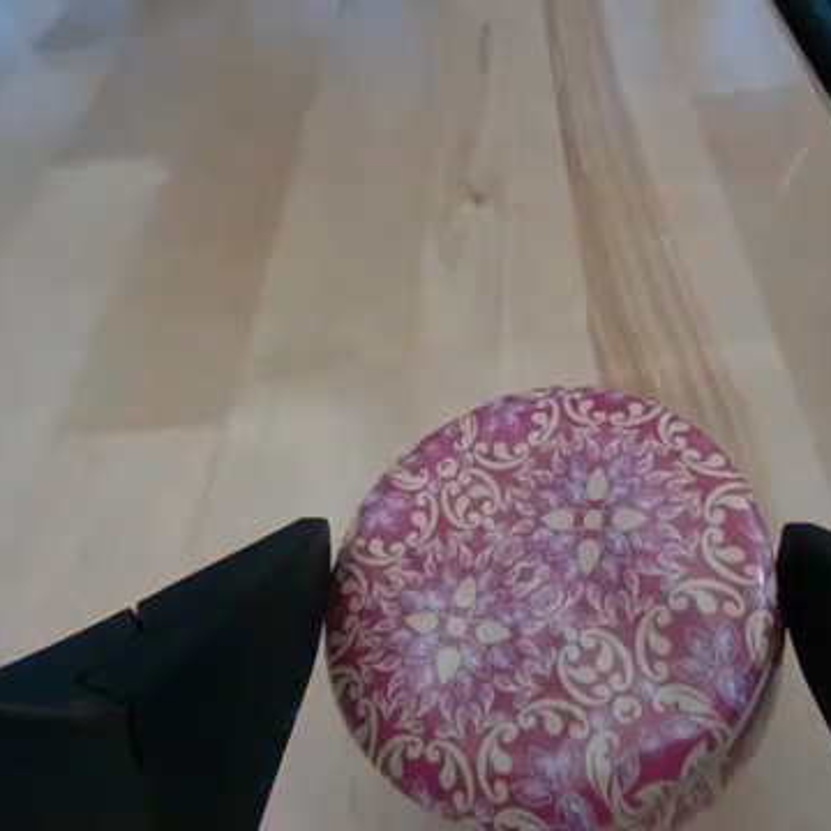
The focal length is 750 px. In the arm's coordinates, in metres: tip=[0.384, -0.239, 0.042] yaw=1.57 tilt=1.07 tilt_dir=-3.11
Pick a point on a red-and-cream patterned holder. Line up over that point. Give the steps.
Red-and-cream patterned holder: at (550, 605)
Going straight down, the gripper lands at: (551, 553)
Gap right in the picture ≈ -0.001 m
Gap up in the picture ≈ -0.012 m
Picture right, in the arm's axes = (cos(yaw), sin(yaw)) = (cos(1.57), sin(1.57)) = (0.001, 1.000)
Picture up, in the arm's axes = (-sin(yaw), cos(yaw)) = (-1.000, 0.001)
Move = gap right × picture right + gap up × picture up = -0.001 × (0.001, 1.000) + (-0.012) × (-1.000, 0.001) = (0.012, -0.001) m
Goal = tip + move = (0.384, -0.239) + (0.012, -0.001) = (0.396, -0.240) m
Distance to move = √(0.012² + (-0.001)²) = 0.012 m
Already lined up (within 0.02 m)? 0.012 < 0.02, so yes
